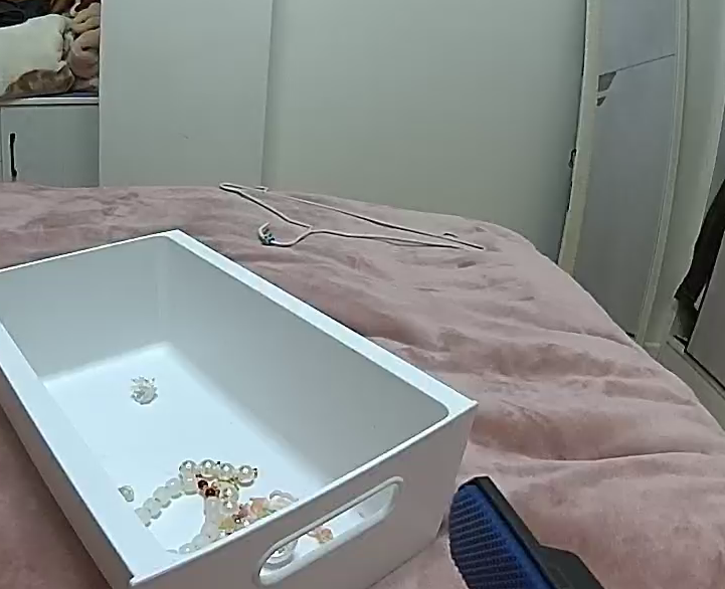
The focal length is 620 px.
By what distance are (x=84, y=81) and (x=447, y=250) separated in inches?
51.78

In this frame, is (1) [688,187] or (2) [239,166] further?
(1) [688,187]

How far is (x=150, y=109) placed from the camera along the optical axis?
1291mm

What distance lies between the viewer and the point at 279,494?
1.170ft

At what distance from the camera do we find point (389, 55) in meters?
1.406

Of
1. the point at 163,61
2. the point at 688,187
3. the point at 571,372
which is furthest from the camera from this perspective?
the point at 688,187

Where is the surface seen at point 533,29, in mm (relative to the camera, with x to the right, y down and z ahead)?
(474, -667, 1458)

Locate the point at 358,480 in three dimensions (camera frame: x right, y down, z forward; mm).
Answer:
(0, 77, 249)

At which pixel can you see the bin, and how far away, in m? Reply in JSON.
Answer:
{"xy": [414, 507], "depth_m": 0.297}

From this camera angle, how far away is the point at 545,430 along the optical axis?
1.411 ft

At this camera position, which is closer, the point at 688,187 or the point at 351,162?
the point at 351,162

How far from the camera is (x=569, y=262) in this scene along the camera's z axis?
1.640 meters

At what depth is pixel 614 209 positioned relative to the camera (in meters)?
1.658

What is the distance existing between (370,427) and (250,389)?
0.115 meters

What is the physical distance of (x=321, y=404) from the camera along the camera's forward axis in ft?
1.202

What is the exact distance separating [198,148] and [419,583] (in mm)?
1228

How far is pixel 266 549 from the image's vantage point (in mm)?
221

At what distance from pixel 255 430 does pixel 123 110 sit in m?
1.105
